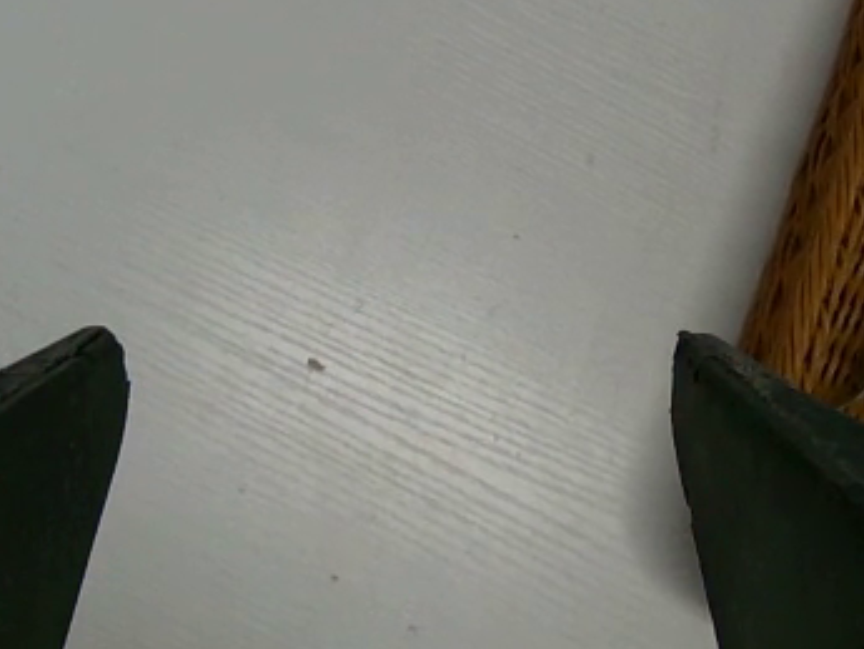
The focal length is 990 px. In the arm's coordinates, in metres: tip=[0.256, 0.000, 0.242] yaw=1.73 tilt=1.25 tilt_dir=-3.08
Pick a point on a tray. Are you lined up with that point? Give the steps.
Tray: pixel (837, 169)
Where the gripper would land, going straight down: (256, 500)
Gap right in the picture ≈ 0.221 m
Gap up in the picture ≈ 0.131 m
Picture right, in the arm's axes = (cos(yaw), sin(yaw)) = (cos(1.73), sin(1.73)) = (-0.159, 0.987)
Picture up, in the arm's axes = (-sin(yaw), cos(yaw)) = (-0.987, -0.159)
Move = gap right · picture right + gap up · picture up = 0.221 · (-0.159, 0.987) + 0.131 · (-0.987, -0.159) = (-0.164, 0.197) m
Target = tip + move = (0.256, 0.000) + (-0.164, 0.197) = (0.092, 0.197) m
Length of the move = √((-0.164)² + 0.197²) = 0.256 m
Lined up (within 0.02 m)? 0.256 ≥ 0.02, so no
